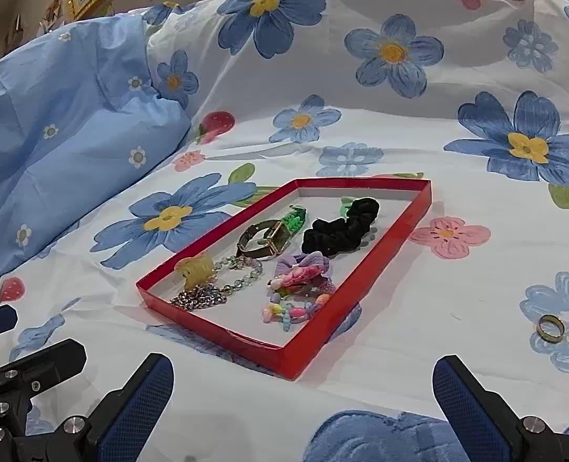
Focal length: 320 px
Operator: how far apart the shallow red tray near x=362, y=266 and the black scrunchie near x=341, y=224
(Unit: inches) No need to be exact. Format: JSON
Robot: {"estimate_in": 4}
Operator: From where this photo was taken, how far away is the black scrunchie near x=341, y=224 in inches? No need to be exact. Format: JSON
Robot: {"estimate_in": 13}
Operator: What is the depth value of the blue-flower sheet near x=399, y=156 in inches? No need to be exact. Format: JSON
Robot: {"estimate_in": 19}
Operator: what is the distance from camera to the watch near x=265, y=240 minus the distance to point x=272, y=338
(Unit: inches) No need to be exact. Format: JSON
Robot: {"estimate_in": 5}
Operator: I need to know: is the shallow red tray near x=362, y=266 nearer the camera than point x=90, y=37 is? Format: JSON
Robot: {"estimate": true}
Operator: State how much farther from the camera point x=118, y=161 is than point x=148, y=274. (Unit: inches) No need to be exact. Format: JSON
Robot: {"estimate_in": 13}
